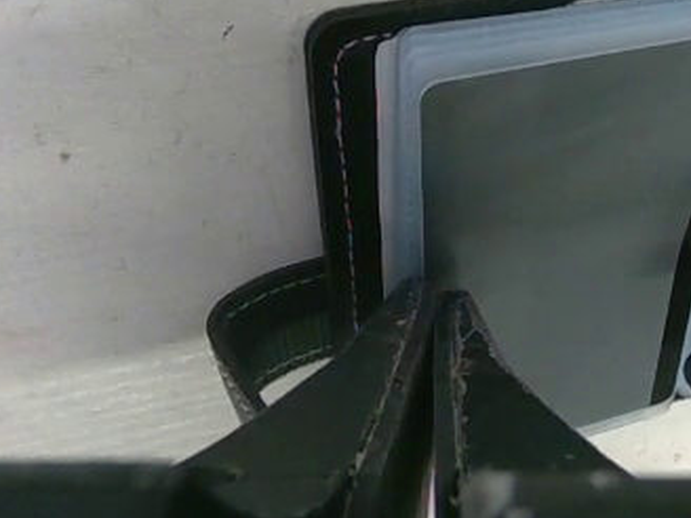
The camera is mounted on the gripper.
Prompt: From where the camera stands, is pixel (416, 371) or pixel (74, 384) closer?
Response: pixel (416, 371)

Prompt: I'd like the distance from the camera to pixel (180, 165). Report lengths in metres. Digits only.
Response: 0.132

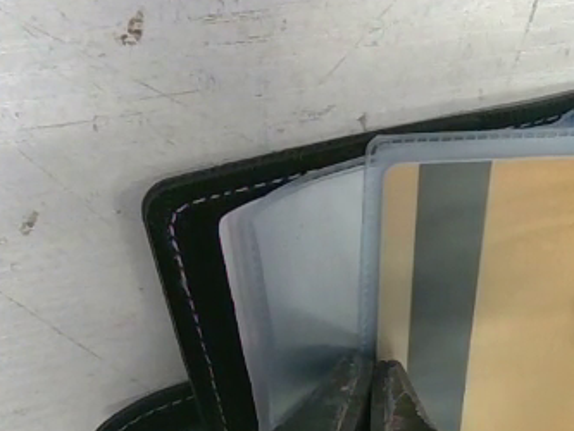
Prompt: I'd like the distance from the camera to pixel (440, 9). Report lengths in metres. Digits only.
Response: 0.120

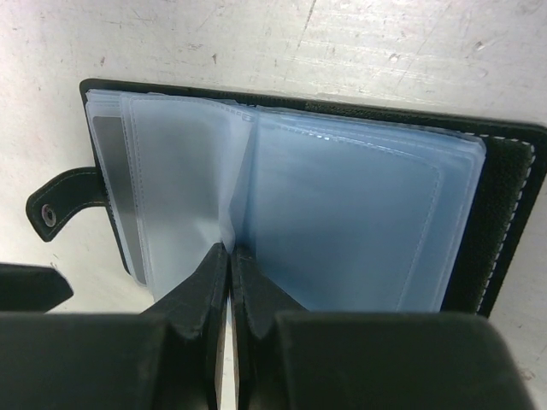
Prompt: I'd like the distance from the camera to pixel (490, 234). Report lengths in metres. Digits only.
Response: 0.101

